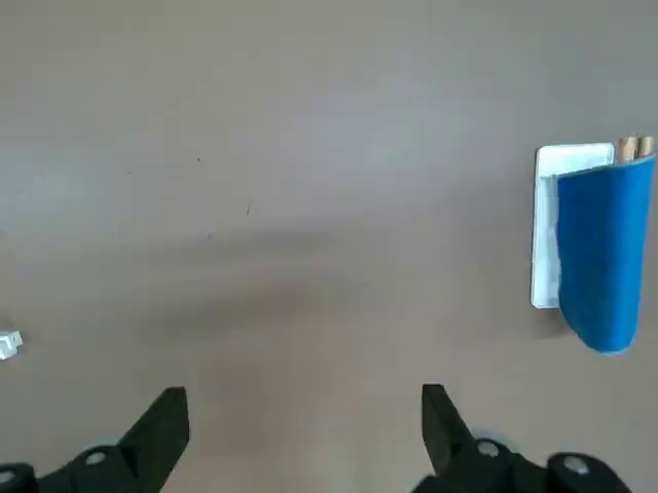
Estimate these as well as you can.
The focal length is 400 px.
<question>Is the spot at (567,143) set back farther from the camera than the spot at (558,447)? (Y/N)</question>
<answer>N.</answer>
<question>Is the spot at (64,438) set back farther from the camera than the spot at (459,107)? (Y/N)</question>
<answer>Y.</answer>
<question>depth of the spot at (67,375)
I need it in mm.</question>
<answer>630 millimeters.</answer>
